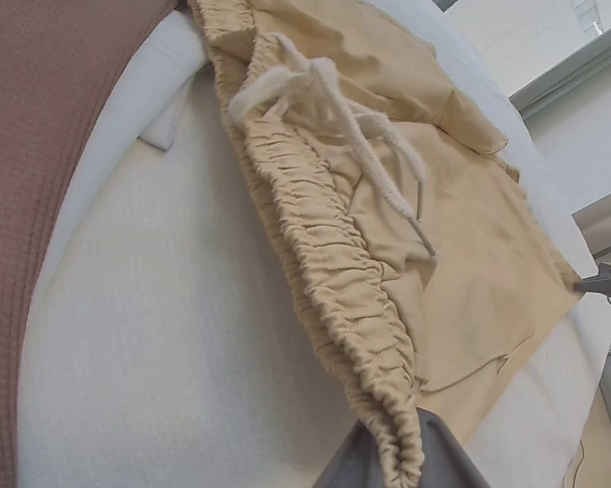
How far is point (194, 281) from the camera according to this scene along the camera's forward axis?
10.8 centimetres

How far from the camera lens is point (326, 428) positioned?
107 mm

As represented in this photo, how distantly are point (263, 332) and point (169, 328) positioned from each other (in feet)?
0.107

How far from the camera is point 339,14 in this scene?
0.615 ft

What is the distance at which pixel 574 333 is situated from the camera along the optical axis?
0.323 meters

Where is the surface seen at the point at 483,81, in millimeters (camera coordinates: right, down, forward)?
(504, -500, 784)

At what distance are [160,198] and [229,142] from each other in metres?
0.049

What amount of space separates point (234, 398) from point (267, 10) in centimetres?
18.3

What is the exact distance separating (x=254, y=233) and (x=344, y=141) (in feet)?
0.171

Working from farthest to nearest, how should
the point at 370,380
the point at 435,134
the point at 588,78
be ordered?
the point at 588,78
the point at 435,134
the point at 370,380

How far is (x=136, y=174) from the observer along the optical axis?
113 mm

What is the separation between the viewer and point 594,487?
1000 millimetres

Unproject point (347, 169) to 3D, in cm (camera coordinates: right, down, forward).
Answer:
(1.5, -2.8, 11.8)

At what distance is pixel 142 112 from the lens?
0.117 metres

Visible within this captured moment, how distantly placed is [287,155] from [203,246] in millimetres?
43

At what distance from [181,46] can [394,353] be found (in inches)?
6.28

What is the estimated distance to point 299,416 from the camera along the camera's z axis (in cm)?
10.5

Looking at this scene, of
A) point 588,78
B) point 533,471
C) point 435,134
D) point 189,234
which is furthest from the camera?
point 588,78

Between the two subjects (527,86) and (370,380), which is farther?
(527,86)

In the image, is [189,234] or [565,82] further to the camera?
[565,82]

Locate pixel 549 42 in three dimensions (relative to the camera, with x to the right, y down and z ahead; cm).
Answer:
(132.6, -121.5, 127.9)

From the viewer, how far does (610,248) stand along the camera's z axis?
1.686 meters

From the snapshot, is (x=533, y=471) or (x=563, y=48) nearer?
(x=533, y=471)
